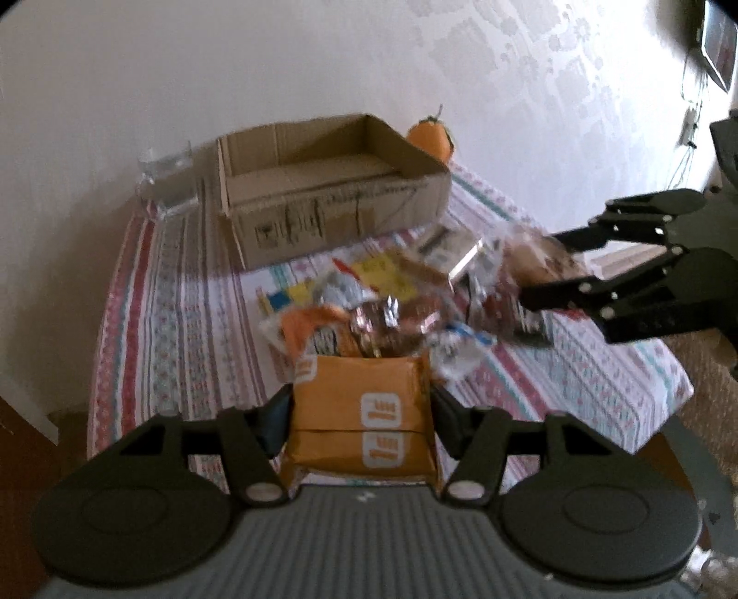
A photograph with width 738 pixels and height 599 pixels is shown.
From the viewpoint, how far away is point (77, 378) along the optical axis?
2.020 feet

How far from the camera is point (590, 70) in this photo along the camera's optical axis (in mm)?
572

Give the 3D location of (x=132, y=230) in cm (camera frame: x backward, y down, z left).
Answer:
(-40.7, -11.6, 33.6)

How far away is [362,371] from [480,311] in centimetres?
18.7

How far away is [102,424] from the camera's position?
214mm

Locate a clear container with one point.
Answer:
(166, 178)

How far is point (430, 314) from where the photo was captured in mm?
267

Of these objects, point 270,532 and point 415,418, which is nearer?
point 270,532

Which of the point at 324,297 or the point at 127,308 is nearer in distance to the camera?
the point at 324,297

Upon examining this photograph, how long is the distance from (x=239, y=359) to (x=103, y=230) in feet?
1.412

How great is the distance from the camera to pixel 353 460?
0.382ft

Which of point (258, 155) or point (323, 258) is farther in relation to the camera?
point (258, 155)

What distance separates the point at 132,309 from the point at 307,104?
39.9 cm

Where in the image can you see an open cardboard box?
(323, 184)

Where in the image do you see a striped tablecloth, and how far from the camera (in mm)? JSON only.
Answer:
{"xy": [175, 300], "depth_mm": 312}

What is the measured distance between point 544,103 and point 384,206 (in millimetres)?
607

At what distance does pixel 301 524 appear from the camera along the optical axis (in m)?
0.049

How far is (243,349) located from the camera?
276 mm

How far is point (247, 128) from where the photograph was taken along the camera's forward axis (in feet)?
1.496

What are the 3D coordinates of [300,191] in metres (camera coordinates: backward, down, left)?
(-0.446, -0.163, 0.088)

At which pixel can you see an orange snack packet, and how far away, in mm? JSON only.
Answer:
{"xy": [365, 415], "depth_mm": 128}
